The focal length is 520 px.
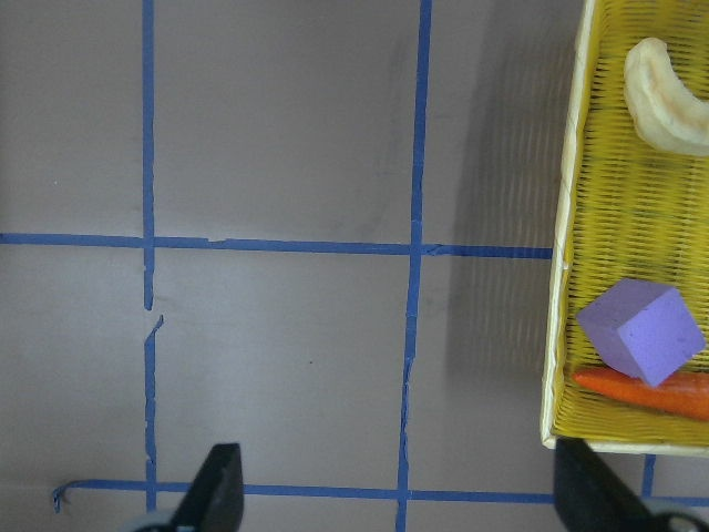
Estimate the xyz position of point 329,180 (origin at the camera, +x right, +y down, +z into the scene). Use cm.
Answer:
(-2.4, -7.7, 46.3)

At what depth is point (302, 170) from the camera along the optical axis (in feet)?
1.51

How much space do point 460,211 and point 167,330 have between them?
0.958ft

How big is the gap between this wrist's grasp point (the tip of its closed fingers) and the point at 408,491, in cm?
37.5

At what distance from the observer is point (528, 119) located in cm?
45.7

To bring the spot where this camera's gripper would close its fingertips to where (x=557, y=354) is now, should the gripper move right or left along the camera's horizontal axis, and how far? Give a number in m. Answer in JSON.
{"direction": "right", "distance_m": 0.149}

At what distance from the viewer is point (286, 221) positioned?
1.533 feet

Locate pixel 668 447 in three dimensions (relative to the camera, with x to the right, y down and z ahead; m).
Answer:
(0.251, 0.146, 0.413)

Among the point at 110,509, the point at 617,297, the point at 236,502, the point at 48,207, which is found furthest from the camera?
the point at 110,509

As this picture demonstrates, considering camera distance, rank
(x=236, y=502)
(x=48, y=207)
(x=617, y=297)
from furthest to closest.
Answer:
(x=48, y=207) → (x=617, y=297) → (x=236, y=502)

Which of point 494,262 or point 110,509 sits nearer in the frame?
point 494,262

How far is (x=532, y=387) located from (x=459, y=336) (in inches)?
3.36

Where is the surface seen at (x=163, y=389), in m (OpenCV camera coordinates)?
(-0.183, 0.117, 0.488)

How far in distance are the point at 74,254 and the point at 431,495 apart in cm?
40.5

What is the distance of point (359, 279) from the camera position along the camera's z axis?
47.4 centimetres

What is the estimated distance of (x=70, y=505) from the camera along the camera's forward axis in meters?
0.50

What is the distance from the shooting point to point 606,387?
17.73 inches

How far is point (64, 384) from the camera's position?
1.603ft

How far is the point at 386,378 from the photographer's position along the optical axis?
1.589 ft

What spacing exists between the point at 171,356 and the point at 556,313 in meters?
0.34

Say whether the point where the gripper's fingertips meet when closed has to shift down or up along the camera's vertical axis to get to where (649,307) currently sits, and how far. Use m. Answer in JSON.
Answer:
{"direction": "up", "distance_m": 0.025}

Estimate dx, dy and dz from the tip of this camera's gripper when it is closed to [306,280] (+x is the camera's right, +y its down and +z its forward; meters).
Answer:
(-0.058, -0.044, 0.314)

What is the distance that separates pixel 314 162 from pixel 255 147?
2.11 inches

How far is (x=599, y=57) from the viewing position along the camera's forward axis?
0.45 m

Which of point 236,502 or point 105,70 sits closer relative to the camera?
point 236,502

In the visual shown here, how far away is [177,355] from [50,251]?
0.15m

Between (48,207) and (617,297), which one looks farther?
(48,207)
